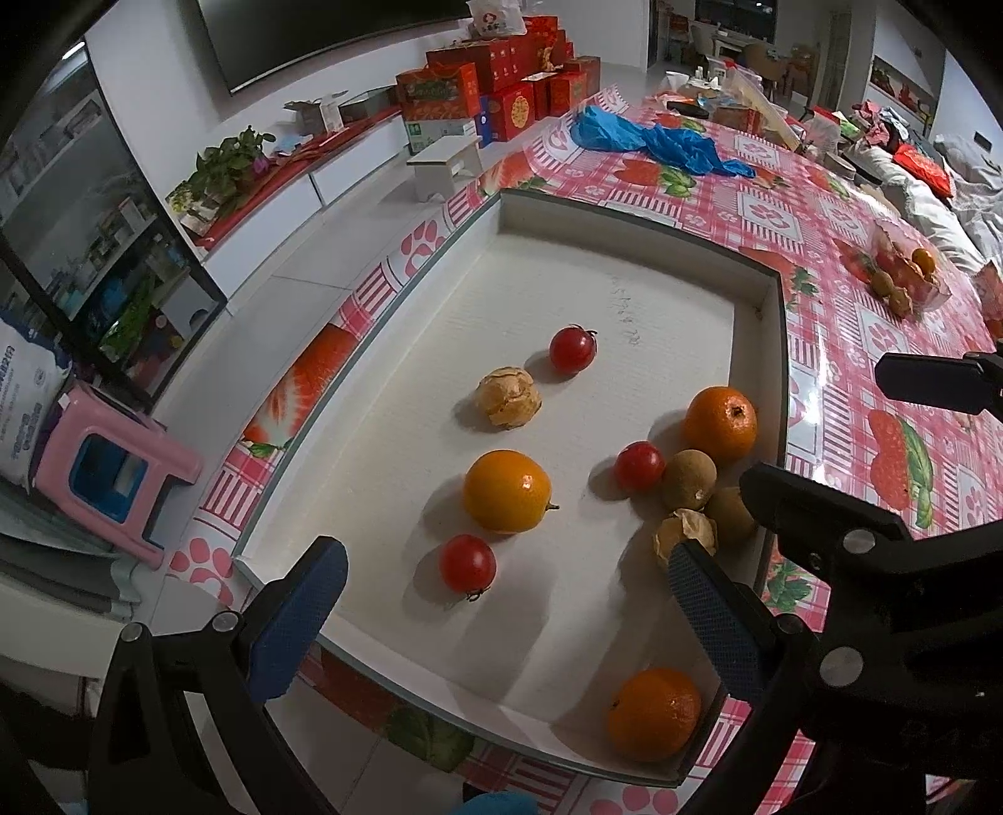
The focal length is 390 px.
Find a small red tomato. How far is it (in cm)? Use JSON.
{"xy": [572, 346], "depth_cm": 18.9}
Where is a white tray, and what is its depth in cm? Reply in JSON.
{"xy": [527, 666], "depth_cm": 14.1}
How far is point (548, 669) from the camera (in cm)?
14.0
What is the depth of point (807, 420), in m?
0.184
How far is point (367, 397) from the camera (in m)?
0.200
